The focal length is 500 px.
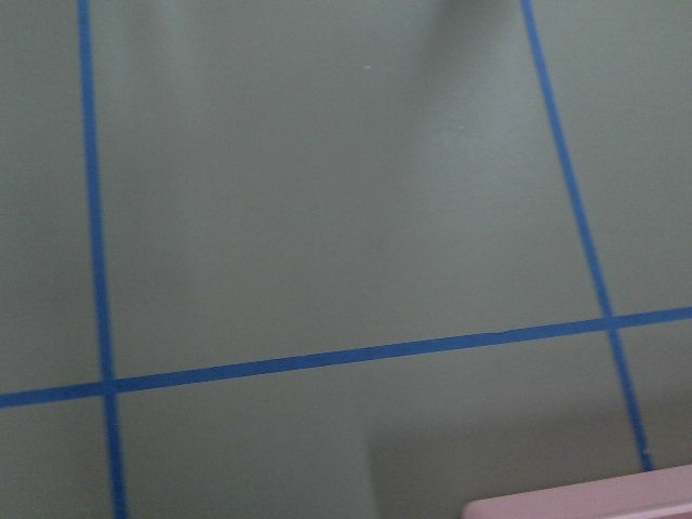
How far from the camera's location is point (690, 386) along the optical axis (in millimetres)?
421

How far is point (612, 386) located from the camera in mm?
413

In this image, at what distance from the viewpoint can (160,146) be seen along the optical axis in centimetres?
40.8

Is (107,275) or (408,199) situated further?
(408,199)

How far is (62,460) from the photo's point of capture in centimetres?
35.6

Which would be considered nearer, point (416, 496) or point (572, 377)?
point (416, 496)

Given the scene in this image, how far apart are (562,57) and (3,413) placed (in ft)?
1.802

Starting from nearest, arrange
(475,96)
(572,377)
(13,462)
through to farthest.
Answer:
(13,462), (572,377), (475,96)

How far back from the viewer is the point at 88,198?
1.291 ft

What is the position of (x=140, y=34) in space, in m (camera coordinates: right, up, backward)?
(-0.175, 0.193, -0.424)

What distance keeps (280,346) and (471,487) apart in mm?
182

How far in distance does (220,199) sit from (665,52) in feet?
1.456

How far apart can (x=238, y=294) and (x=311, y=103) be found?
0.175 m

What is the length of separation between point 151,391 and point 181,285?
0.081 meters

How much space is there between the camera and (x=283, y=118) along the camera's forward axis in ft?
1.393

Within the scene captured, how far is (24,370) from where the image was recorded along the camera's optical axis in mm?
365

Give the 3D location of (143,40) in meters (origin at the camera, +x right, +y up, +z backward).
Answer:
(-0.171, 0.187, -0.424)

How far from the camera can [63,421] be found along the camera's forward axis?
14.22 inches

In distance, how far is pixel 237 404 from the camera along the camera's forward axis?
0.377 m

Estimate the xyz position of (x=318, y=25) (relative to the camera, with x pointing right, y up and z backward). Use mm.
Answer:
(-24, 210, -445)

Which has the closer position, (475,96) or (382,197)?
(382,197)

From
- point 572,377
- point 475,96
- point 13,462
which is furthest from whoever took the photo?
point 475,96

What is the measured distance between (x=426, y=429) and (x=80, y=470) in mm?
254
